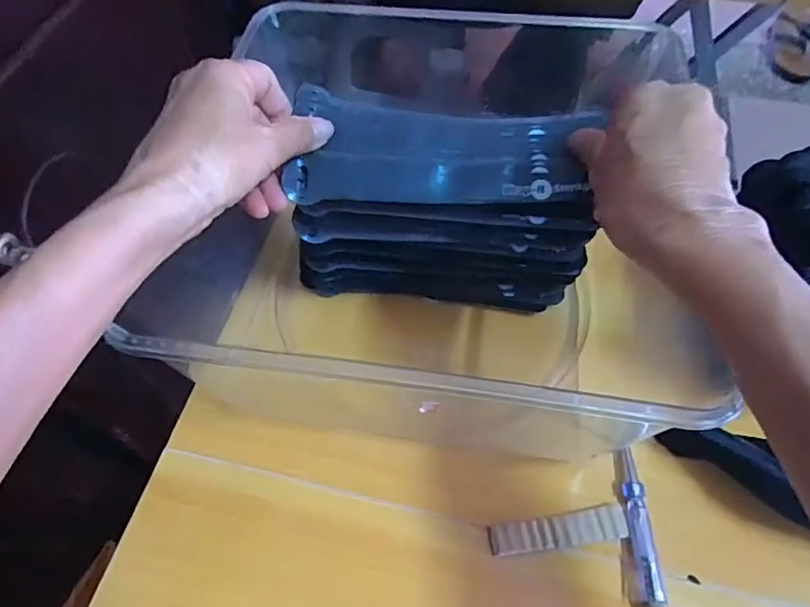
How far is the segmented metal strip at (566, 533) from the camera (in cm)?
33.1
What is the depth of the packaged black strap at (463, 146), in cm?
33.8
